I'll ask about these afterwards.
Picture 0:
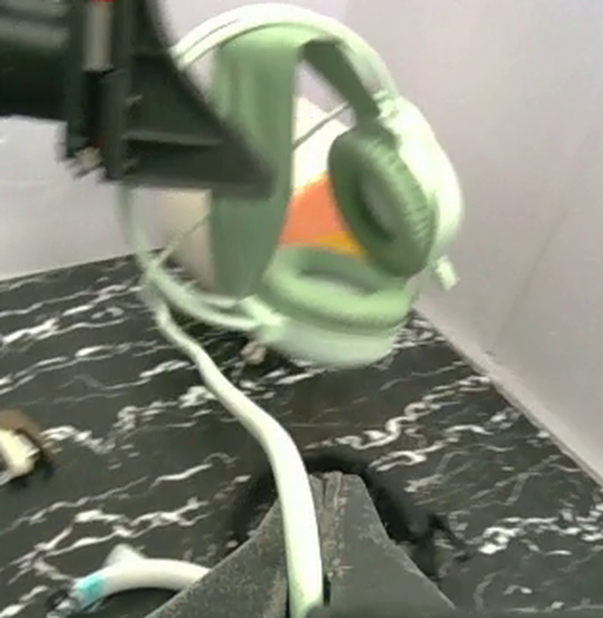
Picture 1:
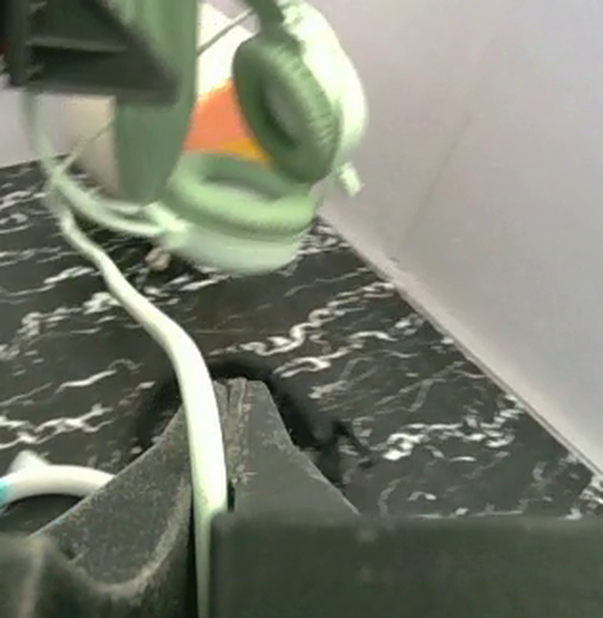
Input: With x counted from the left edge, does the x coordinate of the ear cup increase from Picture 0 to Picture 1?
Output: no
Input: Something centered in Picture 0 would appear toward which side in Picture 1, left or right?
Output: left
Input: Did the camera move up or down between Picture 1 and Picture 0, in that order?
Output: up
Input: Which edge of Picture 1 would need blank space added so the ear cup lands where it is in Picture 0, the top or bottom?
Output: top
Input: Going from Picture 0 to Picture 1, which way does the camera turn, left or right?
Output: right
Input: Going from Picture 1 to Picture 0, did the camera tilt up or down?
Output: up
